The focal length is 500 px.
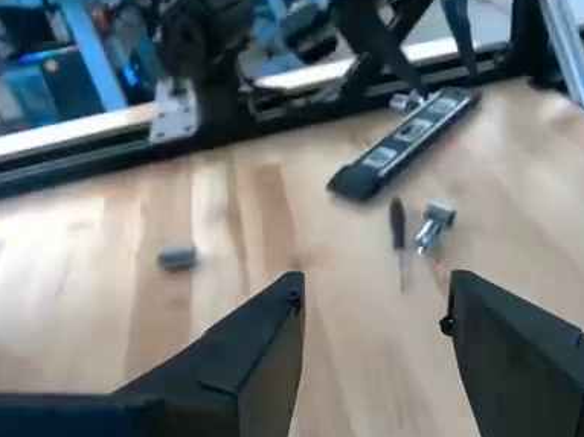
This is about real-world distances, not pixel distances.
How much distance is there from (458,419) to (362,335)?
7.8 cm

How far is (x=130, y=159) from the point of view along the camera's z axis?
0.55 metres

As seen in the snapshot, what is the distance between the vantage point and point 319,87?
58.3 cm

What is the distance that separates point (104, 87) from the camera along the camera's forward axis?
6.862ft

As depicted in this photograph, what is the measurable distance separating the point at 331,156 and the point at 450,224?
16.0 cm

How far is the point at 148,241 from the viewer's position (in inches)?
17.33

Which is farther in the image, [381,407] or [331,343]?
[331,343]

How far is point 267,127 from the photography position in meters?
0.55

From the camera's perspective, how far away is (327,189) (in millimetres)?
438

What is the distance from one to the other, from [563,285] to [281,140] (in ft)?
1.06

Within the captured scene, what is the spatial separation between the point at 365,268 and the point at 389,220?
5.9cm

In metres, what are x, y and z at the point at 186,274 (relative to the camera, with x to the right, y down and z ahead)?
(-0.081, 0.044, 0.394)

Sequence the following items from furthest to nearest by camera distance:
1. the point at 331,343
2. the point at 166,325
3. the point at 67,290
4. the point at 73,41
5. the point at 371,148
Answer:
the point at 73,41, the point at 371,148, the point at 67,290, the point at 166,325, the point at 331,343

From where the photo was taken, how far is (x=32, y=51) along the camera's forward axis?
2.18 metres

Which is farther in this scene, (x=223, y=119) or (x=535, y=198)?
(x=223, y=119)

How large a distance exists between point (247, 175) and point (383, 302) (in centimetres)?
22.0

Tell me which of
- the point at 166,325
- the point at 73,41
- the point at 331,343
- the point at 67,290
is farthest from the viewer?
the point at 73,41

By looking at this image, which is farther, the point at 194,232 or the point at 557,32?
the point at 557,32

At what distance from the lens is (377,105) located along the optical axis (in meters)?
0.55

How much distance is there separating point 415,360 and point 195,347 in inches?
9.63

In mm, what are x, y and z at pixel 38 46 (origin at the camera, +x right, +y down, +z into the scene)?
(-1073, -736, 2187)

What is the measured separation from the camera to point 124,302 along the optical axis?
383 mm

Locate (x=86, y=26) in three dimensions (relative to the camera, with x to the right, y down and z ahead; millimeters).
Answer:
(-780, -734, 1940)
